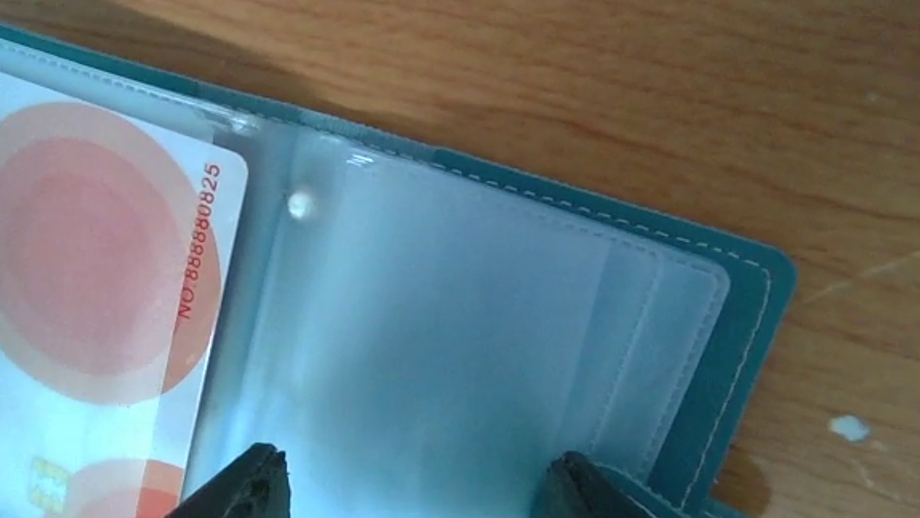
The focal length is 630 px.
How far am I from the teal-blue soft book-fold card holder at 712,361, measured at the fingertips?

0.048 m

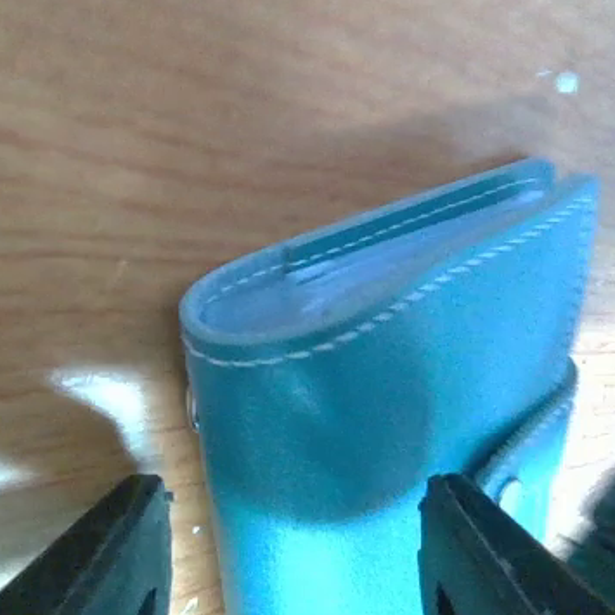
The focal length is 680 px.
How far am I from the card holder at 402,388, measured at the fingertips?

0.024 m

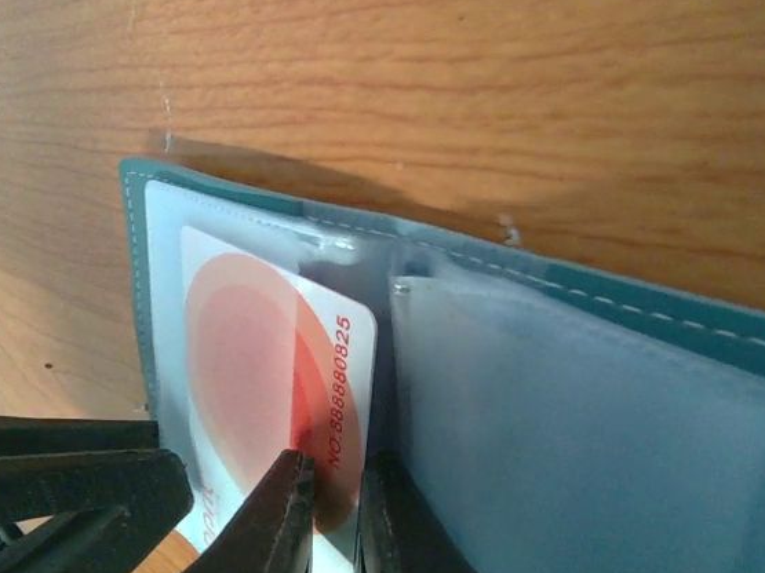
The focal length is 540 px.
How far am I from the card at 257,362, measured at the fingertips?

0.025 m

